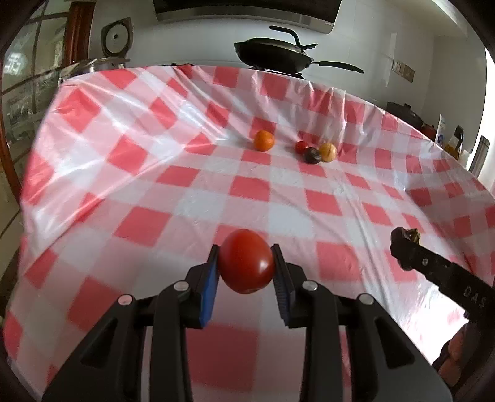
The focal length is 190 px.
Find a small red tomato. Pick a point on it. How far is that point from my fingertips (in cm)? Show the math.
Where the fingertips would meet: at (246, 253), depth ≈ 13.1 cm
Small red tomato: at (246, 267), depth ≈ 9.6 cm
Ahead = object depth - fingertip depth = 9.6 - 13.1 = -3.5 cm
Right of the fingertips ≈ 0.0 cm
Down from the fingertips ≈ -0.2 cm
Distance = √(ahead² + right² + down²) = √((-3.5)² + 0.0² + (-0.2)²) = 3.5 cm
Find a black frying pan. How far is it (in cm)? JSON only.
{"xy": [267, 53], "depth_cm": 49.1}
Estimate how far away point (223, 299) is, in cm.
14.4
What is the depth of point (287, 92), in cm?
36.1
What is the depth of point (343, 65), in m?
0.489
